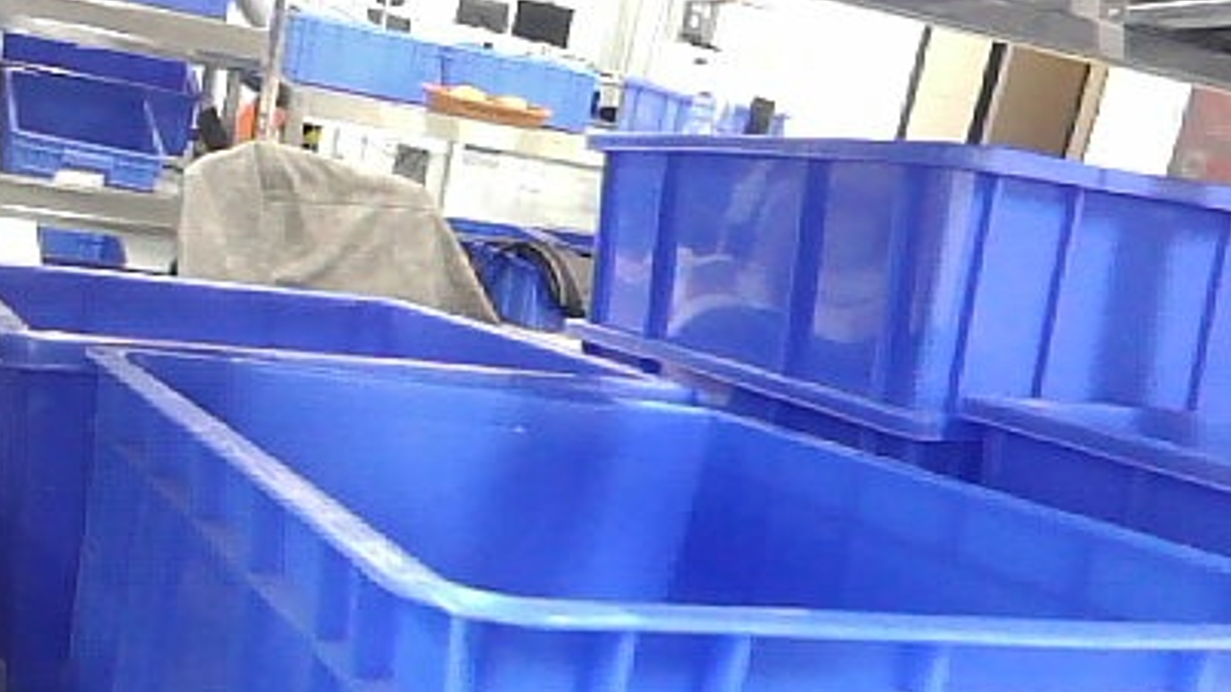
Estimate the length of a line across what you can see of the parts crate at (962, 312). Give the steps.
Actual size ~ 15.1 cm
Edge pixels: (958, 410), (970, 147)
Size in the image = sqrt((970 - 958)**2 + (410 - 147)**2) = 263 px
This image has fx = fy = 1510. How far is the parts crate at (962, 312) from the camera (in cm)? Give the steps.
Distance = focal length * actual size / size in the image = 1510 * 15.1 / 263 = 86.7 cm
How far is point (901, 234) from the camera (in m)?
0.877
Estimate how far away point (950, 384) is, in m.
0.876
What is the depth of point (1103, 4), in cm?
130.4
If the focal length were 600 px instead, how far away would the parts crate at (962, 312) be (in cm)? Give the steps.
Distance = focal length * actual size / size in the image = 600 * 15.1 / 263 = 34.4 cm
